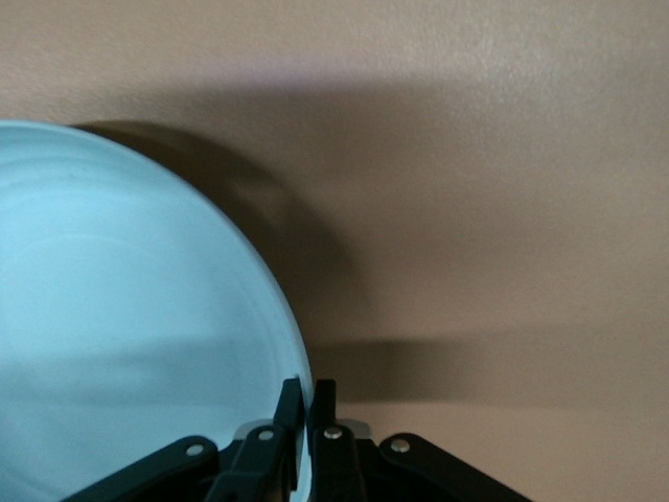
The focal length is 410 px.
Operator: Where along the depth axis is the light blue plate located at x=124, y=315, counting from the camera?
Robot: 16cm
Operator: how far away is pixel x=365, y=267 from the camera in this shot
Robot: 15cm
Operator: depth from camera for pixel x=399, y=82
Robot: 13cm
